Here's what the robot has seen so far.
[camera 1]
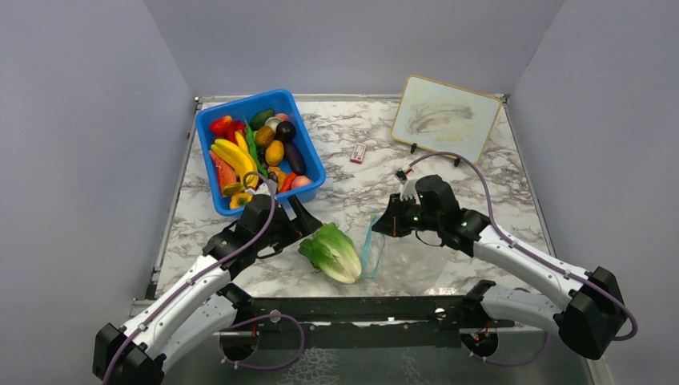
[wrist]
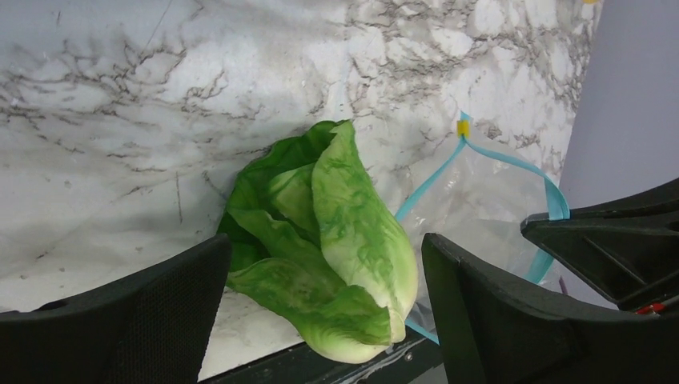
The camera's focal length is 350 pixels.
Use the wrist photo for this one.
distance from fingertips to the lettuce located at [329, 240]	0.025 metres
